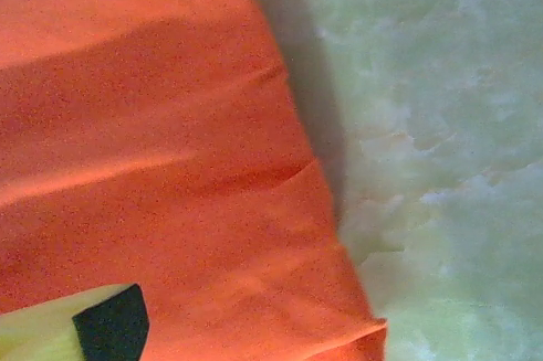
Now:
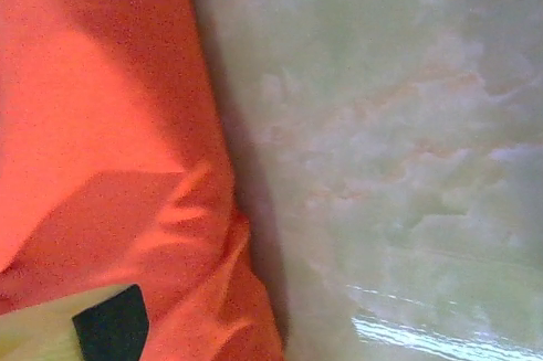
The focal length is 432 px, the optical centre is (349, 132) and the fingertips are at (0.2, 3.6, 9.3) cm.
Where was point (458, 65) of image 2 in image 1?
[391, 126]
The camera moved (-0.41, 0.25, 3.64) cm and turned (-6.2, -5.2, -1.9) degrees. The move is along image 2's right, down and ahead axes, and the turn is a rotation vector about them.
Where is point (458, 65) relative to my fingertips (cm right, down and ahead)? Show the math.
Same point in image 1: (391, 126)
Lens distortion: small
Without the rotation = (391, 126) rotated by (6.2, 5.2, 1.9) degrees = (432, 81)
Shift in x = 432 - 458 = -26 px
Pixels from centre = 432 - 349 = 83 px
Depth = (focal length × move right - pixels from centre × move ahead) / shift = (432 × (-0.41) - 83 × 3.64) / (-26) = (-177.12 - 302.12) / (-26) = -479.24 / (-26) = 18.4 cm
Right of the camera = (x - centre x) × depth / focal length = (458 - 349) × 18.4 / 432 = 4.6 cm
Down from the camera = (y - centre y) × depth / focal length = (65 - 132) × 18.4 / 432 = -2.9 cm
Offset = (right, down, depth) - fingertips = (4.6, -2.9, 18.4) - (0.2, 3.6, 9.3) = (4.4, -6.5, 9.1) cm
Between the fingers? no
